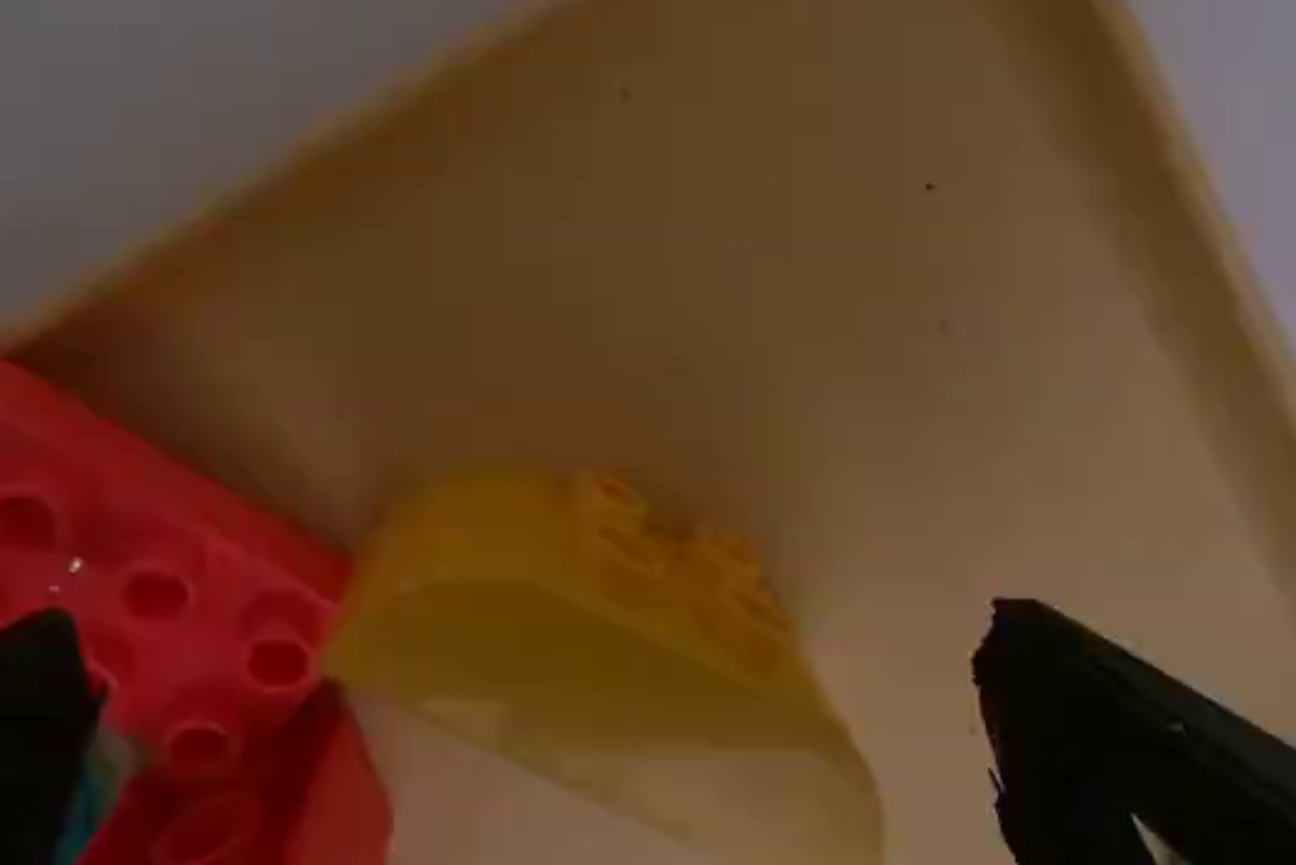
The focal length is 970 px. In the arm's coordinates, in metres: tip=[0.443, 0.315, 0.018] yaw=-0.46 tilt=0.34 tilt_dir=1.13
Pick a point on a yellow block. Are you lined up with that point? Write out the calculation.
Yellow block: pixel (587, 634)
Spot straight below the gripper: (538, 638)
Gap right in the picture ≈ 0.004 m
Gap up in the picture ≈ 0.000 m
Picture right, in the arm's axes = (cos(yaw), sin(yaw)) = (cos(-0.46), sin(-0.46)) = (0.896, -0.444)
Picture up, in the arm's axes = (-sin(yaw), cos(yaw)) = (0.444, 0.896)
Move = gap right × picture right + gap up × picture up = 0.004 × (0.896, -0.444) + 0.000 × (0.444, 0.896) = (0.004, -0.002) m
Target = tip + move = (0.443, 0.315) + (0.004, -0.002) = (0.447, 0.313) m
Length of the move = √(0.004² + (-0.002)²) = 0.004 m
Lined up (within 0.02 m)? 0.004 < 0.02, so yes
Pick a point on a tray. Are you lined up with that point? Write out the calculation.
Tray: pixel (762, 203)
Spot straight below the gripper: (538, 638)
Gap right in the picture ≈ 0.027 m
Gap up in the picture ≈ 0.044 m
Picture right, in the arm's axes = (cos(yaw), sin(yaw)) = (cos(-0.46), sin(-0.46)) = (0.896, -0.444)
Picture up, in the arm's axes = (-sin(yaw), cos(yaw)) = (0.444, 0.896)
Move = gap right × picture right + gap up × picture up = 0.027 × (0.896, -0.444) + 0.044 × (0.444, 0.896) = (0.044, 0.027) m
Target = tip + move = (0.443, 0.315) + (0.044, 0.027) = (0.487, 0.342) m
Length of the move = √(0.044² + 0.027²) = 0.052 m
Lined up (within 0.02 m)? 0.052 ≥ 0.02, so no
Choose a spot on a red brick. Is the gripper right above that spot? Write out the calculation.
Red brick: pixel (45, 513)
Spot straight below the gripper: (538, 638)
Gap right in the picture ≈ -0.056 m
Gap up in the picture ≈ 0.009 m
Picture right, in the arm's axes = (cos(yaw), sin(yaw)) = (cos(-0.46), sin(-0.46)) = (0.896, -0.444)
Picture up, in the arm's axes = (-sin(yaw), cos(yaw)) = (0.444, 0.896)
Move = gap right × picture right + gap up × picture up = -0.056 × (0.896, -0.444) + 0.009 × (0.444, 0.896) = (-0.046, 0.033) m
Target = tip + move = (0.443, 0.315) + (-0.046, 0.033) = (0.397, 0.348) m
Length of the move = √((-0.046)² + 0.033²) = 0.057 m
Lined up (within 0.02 m)? 0.057 ≥ 0.02, so no
